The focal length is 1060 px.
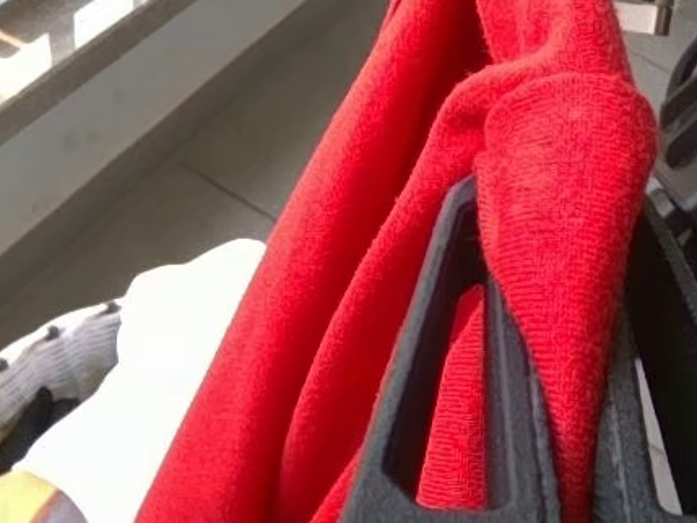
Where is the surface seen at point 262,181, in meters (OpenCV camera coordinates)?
(-0.097, -0.098, 1.274)

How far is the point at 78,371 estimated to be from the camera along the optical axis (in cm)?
76.3

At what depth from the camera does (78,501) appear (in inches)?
27.08

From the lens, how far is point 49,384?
2.486ft

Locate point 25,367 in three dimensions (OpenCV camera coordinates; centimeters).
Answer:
(-21.3, 7.0, 73.4)

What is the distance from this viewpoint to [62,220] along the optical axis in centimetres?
111.8

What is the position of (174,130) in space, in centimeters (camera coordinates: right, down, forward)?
(-19.3, -15.1, 123.1)

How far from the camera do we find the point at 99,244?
1.19 metres

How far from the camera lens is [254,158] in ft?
4.24

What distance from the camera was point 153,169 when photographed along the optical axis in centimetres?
124.7

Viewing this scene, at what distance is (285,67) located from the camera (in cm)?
138.8

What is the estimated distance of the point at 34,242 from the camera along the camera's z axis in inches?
43.14
